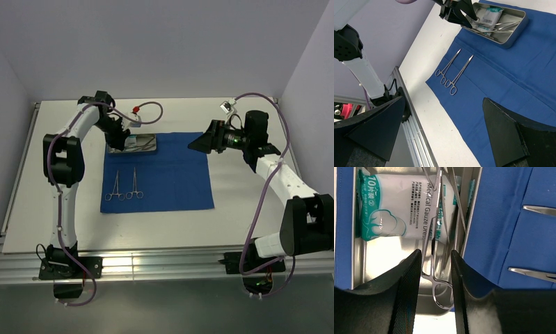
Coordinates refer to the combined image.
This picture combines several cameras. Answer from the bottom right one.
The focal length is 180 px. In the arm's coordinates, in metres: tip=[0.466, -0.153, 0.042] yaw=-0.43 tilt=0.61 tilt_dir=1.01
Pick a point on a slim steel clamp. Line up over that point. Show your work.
Slim steel clamp: pixel (435, 207)
Going straight down, the gripper lands at: (435, 248)
Error right in the image ≈ 0.000 m
Error up in the image ≈ 0.036 m
Image right, in the arm's axes = (cos(yaw), sin(yaw)) = (cos(-0.43), sin(-0.43)) = (0.909, -0.417)
Image up, in the arm's axes = (-sin(yaw), cos(yaw)) = (0.417, 0.909)
Move = error right · image right + error up · image up = 0.000 · (0.909, -0.417) + 0.036 · (0.417, 0.909) = (0.015, 0.033) m
New position = tip + move = (0.466, -0.153) + (0.015, 0.033) = (0.481, -0.120) m
Length of the move = √(0.015² + 0.033²) = 0.036 m
Lined up before the move (within 0.02 m)? 0.036 ≥ 0.02, so no
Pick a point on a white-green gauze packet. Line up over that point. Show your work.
White-green gauze packet: pixel (394, 207)
Going straight down, the gripper lands at: (435, 248)
Error right in the image ≈ -0.032 m
Error up in the image ≈ 0.037 m
Image right, in the arm's axes = (cos(yaw), sin(yaw)) = (cos(-0.43), sin(-0.43)) = (0.909, -0.417)
Image up, in the arm's axes = (-sin(yaw), cos(yaw)) = (0.417, 0.909)
Move = error right · image right + error up · image up = -0.032 · (0.909, -0.417) + 0.037 · (0.417, 0.909) = (-0.014, 0.047) m
New position = tip + move = (0.466, -0.153) + (-0.014, 0.047) = (0.452, -0.106) m
Length of the move = √((-0.014)² + 0.047²) = 0.049 m
Lined up before the move (within 0.02 m)? 0.049 ≥ 0.02, so no
